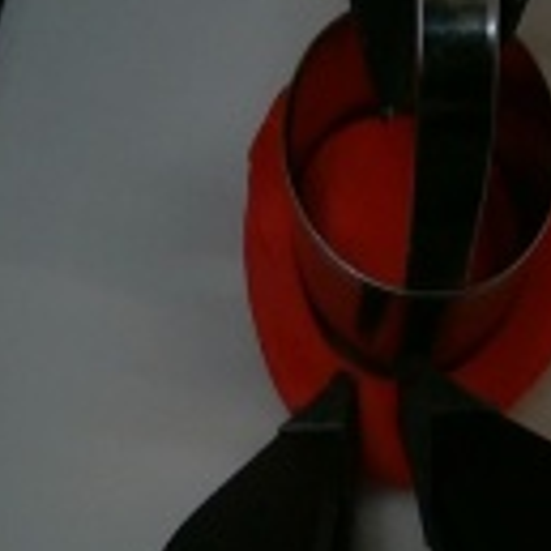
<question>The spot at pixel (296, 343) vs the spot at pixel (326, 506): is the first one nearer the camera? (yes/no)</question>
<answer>no</answer>
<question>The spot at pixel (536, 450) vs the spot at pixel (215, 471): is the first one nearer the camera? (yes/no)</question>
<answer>yes</answer>
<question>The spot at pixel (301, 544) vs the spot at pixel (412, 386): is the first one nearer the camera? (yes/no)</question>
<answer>yes</answer>
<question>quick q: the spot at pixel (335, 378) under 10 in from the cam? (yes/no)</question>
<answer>yes</answer>
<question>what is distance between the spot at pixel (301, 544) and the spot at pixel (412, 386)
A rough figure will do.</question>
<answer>2 in</answer>
